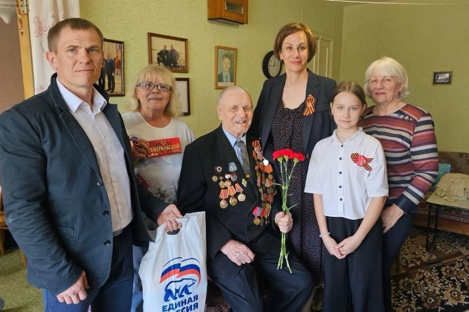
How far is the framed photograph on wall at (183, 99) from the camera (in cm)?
314.3
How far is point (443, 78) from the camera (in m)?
5.059
